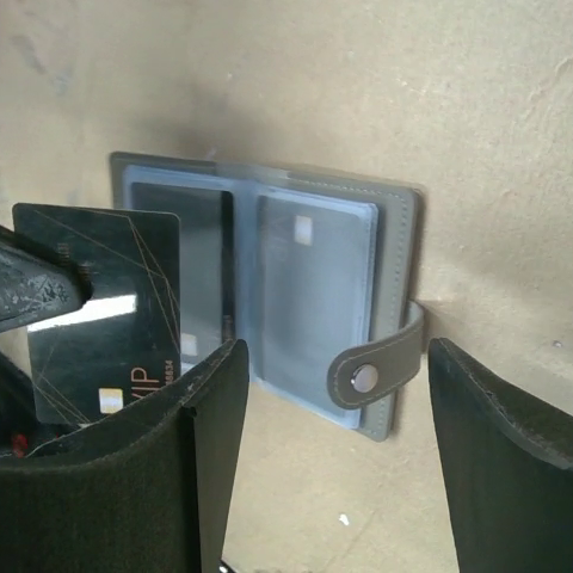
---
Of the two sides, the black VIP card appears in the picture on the left.
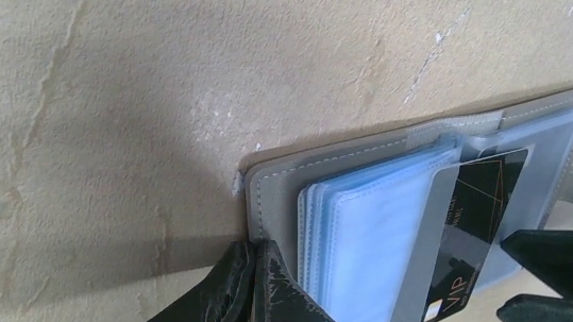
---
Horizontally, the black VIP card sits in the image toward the right.
